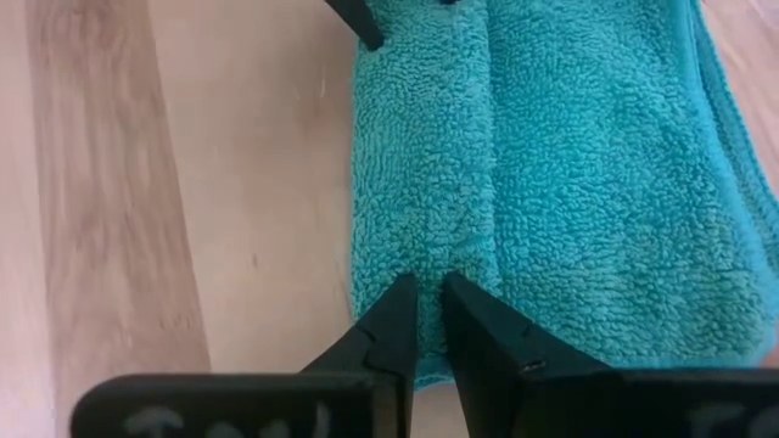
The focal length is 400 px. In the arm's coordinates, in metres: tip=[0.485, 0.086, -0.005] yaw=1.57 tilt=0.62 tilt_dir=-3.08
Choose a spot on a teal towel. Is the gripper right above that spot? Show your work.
Teal towel: at (558, 178)
Going straight down, the gripper lands at: (426, 290)
Gap right in the picture ≈ 0.043 m
Gap up in the picture ≈ 0.035 m
Picture right, in the arm's axes = (cos(yaw), sin(yaw)) = (cos(1.57), sin(1.57)) = (0.001, 1.000)
Picture up, in the arm's axes = (-sin(yaw), cos(yaw)) = (-1.000, 0.001)
Move = gap right × picture right + gap up × picture up = 0.043 × (0.001, 1.000) + 0.035 × (-1.000, 0.001) = (-0.035, 0.043) m
New position = tip + move = (0.485, 0.086) + (-0.035, 0.043) = (0.450, 0.129) m
Distance to move = √((-0.035)² + 0.043²) = 0.055 m
Lined up (within 0.02 m)? 0.055 ≥ 0.02, so no
